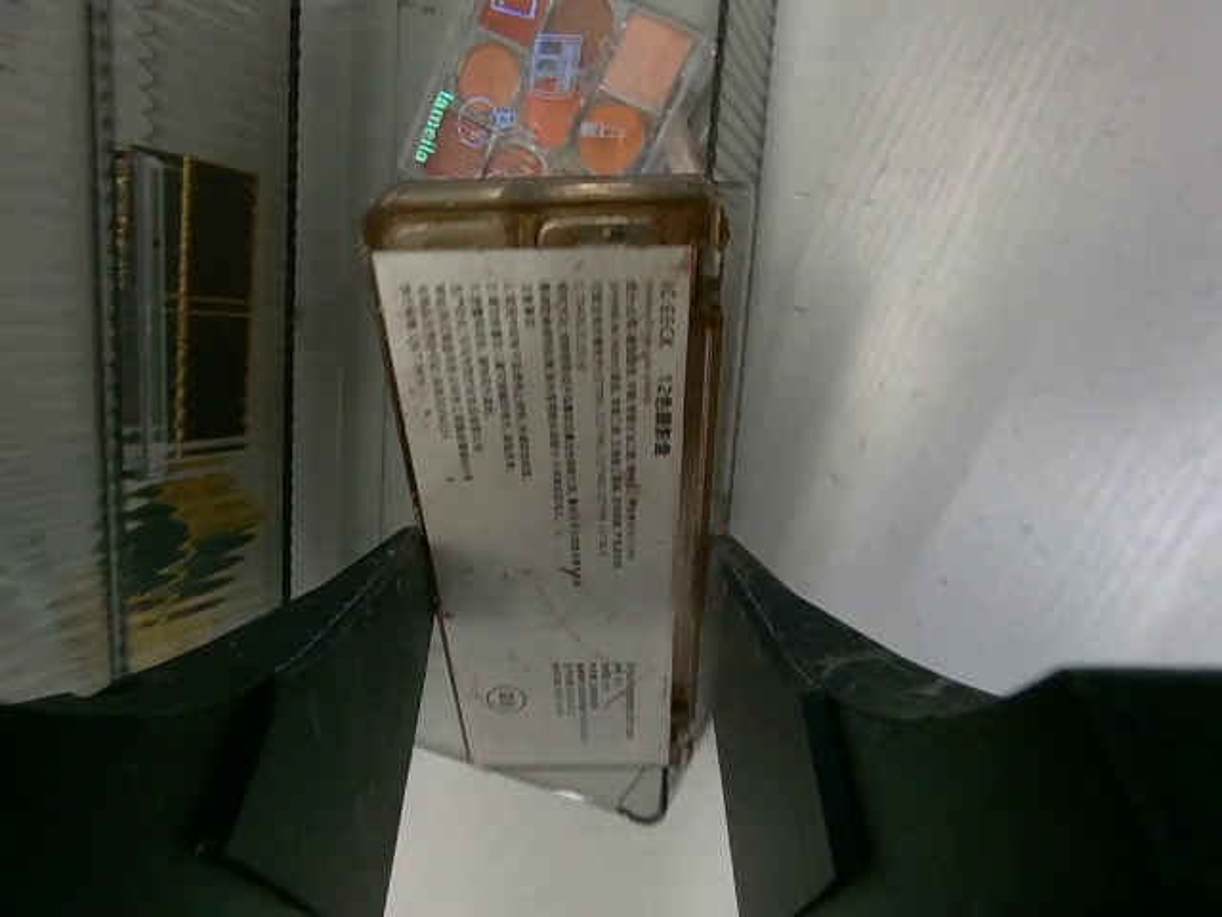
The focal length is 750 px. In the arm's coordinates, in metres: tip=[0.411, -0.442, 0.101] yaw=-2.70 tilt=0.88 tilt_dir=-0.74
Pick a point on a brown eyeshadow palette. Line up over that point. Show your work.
Brown eyeshadow palette: at (545, 440)
Where the gripper would land: (569, 550)
Offset right in the picture: about 0.008 m (measured parallel to the ground, though from here the point appears left of the landing spot)
Offset up in the picture: about 0.023 m
Picture right, in the arm's axes = (cos(yaw), sin(yaw)) = (cos(-2.70), sin(-2.70)) = (-0.904, -0.427)
Picture up, in the arm's axes = (-sin(yaw), cos(yaw)) = (0.427, -0.904)
Move = offset right * picture right + offset up * picture up = 0.008 * (-0.904, -0.427) + 0.023 * (0.427, -0.904) = (0.003, -0.024) m
Target = tip + move = (0.411, -0.442) + (0.003, -0.024) = (0.414, -0.466) m
Distance to move = sqrt(0.003^2 + (-0.024)^2) = 0.024 m
Lined up to begin with (within 0.02 m)? 0.024 >= 0.02, so no
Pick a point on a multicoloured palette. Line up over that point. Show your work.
Multicoloured palette: at (554, 86)
Where the gripper would land: (569, 550)
Offset right in the picture: about -0.030 m
Offset up in the picture: about 0.113 m
Picture right, in the arm's axes = (cos(yaw), sin(yaw)) = (cos(-2.70), sin(-2.70)) = (-0.904, -0.427)
Picture up, in the arm's axes = (-sin(yaw), cos(yaw)) = (0.427, -0.904)
Move = offset right * picture right + offset up * picture up = -0.030 * (-0.904, -0.427) + 0.113 * (0.427, -0.904) = (0.075, -0.089) m
Target = tip + move = (0.411, -0.442) + (0.075, -0.089) = (0.486, -0.531) m
Distance to move = sqrt(0.075^2 + (-0.089)^2) = 0.116 m
Lined up to begin with (within 0.02 m)? 0.116 >= 0.02, so no
